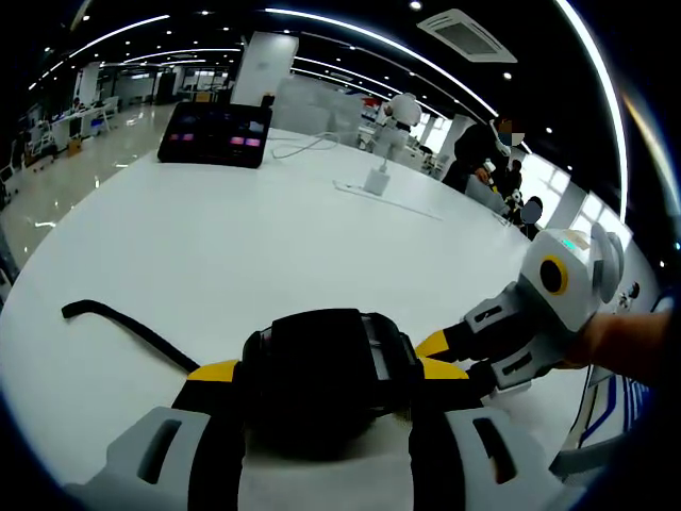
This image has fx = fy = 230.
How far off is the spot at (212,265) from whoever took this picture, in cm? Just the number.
19
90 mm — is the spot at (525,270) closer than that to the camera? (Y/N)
N.
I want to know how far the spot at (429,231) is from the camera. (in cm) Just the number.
44
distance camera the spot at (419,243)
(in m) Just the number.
0.37
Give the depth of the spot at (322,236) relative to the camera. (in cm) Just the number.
29
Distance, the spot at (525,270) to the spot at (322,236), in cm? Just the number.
23
